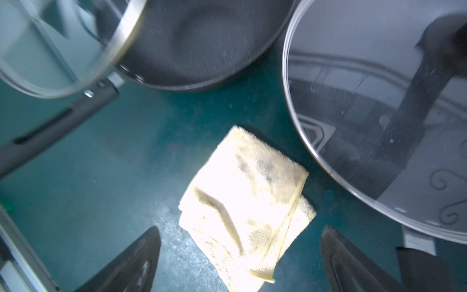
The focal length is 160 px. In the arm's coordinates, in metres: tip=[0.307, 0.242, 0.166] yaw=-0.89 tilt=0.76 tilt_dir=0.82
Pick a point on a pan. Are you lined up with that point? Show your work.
Pan: pixel (202, 46)
Going straight down, the gripper lands at: (250, 213)
Gap right in the image ≈ -0.082 m
Gap up in the image ≈ 0.267 m
Image right, in the arm's axes = (cos(yaw), sin(yaw)) = (cos(-0.89), sin(-0.89)) = (0.629, -0.777)
Image up, in the arm's axes = (-sin(yaw), cos(yaw)) = (0.777, 0.629)
Move = gap right · image right + gap up · image up = -0.082 · (0.629, -0.777) + 0.267 · (0.777, 0.629) = (0.156, 0.232) m
Target = tip + move = (0.307, 0.242) + (0.156, 0.232) = (0.463, 0.474) m
Length of the move = √(0.156² + 0.232²) = 0.280 m
Lined up (within 0.02 m)? 0.280 ≥ 0.02, so no
